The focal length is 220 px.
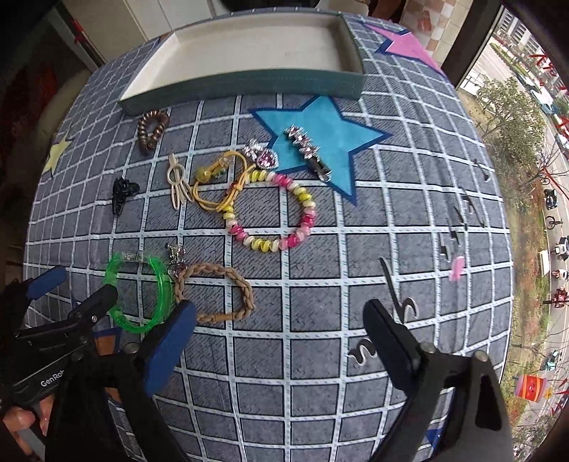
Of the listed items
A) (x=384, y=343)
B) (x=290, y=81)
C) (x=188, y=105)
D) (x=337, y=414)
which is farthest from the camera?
(x=188, y=105)

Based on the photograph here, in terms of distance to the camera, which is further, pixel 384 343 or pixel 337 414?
pixel 337 414

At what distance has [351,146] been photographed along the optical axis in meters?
0.173

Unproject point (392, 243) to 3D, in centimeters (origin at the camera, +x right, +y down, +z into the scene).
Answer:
(8.8, 0.1, 15.5)

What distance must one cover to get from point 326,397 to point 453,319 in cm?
12.8

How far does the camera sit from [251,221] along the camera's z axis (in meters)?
0.166

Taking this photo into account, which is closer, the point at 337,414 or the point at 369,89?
the point at 337,414

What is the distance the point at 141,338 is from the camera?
153mm

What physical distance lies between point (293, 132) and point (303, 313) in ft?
0.489

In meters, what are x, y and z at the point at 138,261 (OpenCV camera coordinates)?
(-0.120, 0.016, 0.158)

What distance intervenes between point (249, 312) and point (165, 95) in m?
0.241

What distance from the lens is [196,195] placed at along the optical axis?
0.170 meters

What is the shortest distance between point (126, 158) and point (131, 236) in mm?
98

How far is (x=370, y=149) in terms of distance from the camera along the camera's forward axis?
171 mm

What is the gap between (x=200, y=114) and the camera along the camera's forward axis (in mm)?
192

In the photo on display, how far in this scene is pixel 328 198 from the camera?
16.5cm

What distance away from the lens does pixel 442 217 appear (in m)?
0.155

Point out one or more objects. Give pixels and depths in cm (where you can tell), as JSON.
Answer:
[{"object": "rhinestone barrette", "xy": [308, 151], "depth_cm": 16.6}, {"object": "yellow cord bracelet", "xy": [213, 185]}, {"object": "pink-and-yellow beaded bracelet", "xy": [272, 213]}, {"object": "cream hair clip", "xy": [176, 183], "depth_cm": 17.3}, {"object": "small silver charm", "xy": [176, 261], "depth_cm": 16.1}, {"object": "tan braided bracelet", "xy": [217, 295]}]
